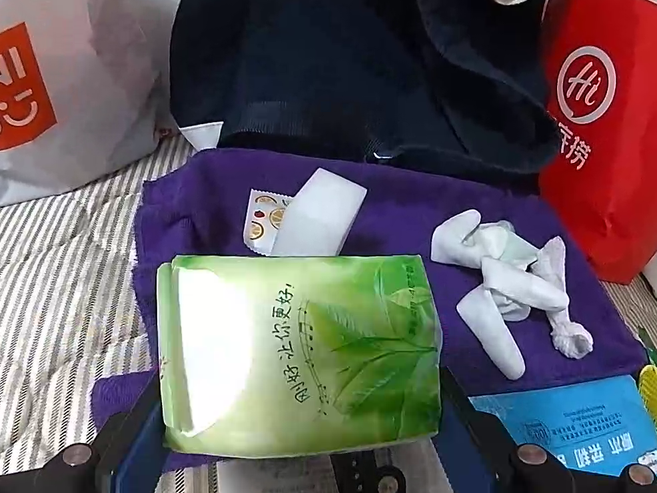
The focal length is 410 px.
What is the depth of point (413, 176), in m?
0.331
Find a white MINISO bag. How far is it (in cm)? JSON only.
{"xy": [18, 75], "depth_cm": 19.2}
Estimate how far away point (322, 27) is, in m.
0.330
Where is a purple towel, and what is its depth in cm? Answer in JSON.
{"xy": [193, 210], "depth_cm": 25.3}
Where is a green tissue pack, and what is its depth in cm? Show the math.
Location: (278, 355)
Endpoints: (299, 258), (299, 455)
Size in pixels = 455 - 258 = 197 px
True size ≈ 5.1 cm
Depth = focal length * true size / size in pixels = 410 * 5.1 / 197 = 10.6 cm
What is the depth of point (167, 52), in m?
0.357
